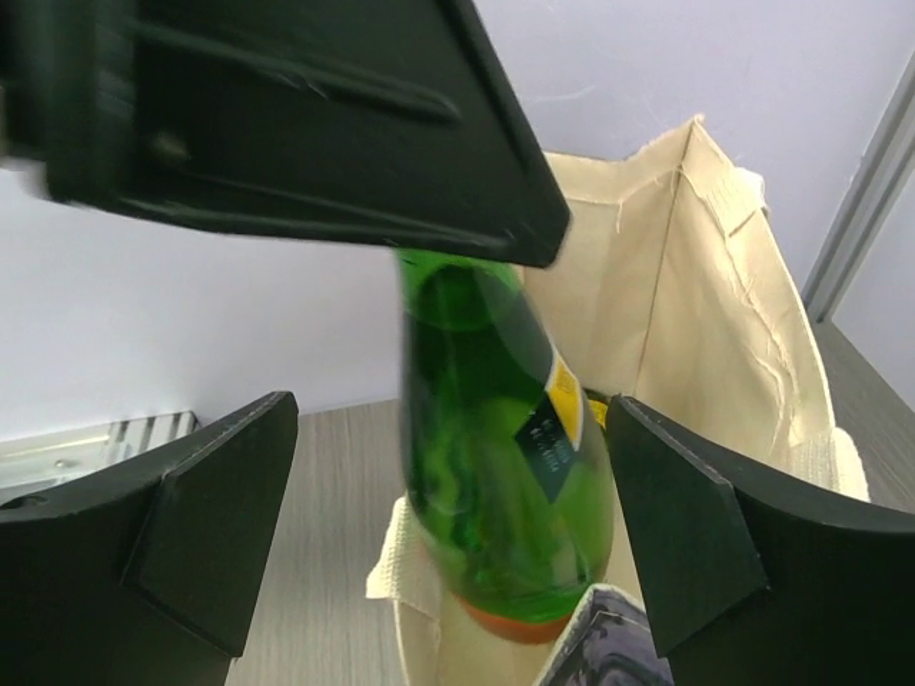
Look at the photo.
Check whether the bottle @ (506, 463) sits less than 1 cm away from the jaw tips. No
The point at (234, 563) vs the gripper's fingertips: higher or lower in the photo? Lower
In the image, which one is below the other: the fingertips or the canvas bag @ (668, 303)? The fingertips
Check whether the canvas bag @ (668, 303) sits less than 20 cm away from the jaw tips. No
